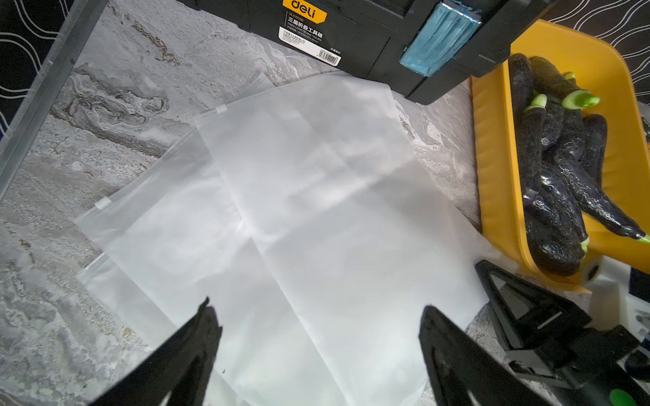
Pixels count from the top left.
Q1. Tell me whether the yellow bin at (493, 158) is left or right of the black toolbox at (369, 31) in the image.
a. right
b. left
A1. a. right

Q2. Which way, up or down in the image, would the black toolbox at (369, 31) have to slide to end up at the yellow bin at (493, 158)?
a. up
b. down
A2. b. down

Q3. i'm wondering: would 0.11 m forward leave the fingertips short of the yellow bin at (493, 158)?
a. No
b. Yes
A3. b. Yes

